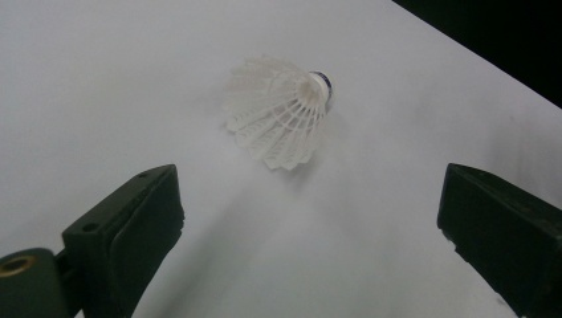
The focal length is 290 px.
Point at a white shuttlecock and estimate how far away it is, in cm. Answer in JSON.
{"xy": [277, 98], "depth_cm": 20.9}
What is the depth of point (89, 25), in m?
0.196
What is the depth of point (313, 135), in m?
0.196
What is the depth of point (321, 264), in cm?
15.3
